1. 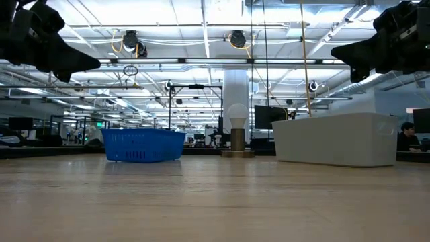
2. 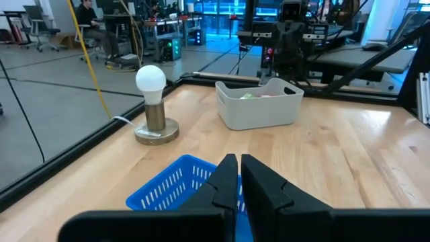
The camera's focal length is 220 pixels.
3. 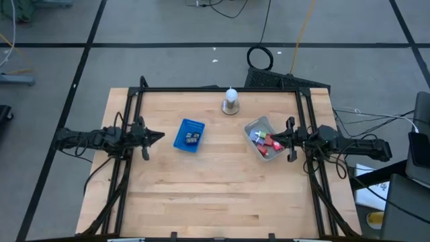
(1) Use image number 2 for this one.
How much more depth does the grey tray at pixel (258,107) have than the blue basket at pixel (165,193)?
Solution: Approximately 19.8 cm
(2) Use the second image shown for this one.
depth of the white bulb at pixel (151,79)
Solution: Approximately 45.3 cm
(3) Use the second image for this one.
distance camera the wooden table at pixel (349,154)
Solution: Approximately 46.8 cm
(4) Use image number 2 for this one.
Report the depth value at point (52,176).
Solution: Approximately 39.4 cm
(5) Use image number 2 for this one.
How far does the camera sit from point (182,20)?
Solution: Approximately 437.5 cm
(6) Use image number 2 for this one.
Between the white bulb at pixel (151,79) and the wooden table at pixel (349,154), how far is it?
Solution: Approximately 45.4 cm
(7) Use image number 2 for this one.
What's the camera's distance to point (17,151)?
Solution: Approximately 192.3 cm
